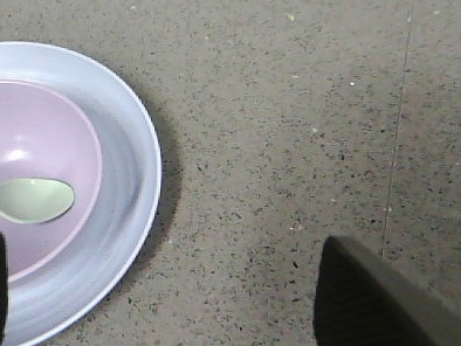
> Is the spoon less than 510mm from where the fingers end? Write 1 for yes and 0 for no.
1
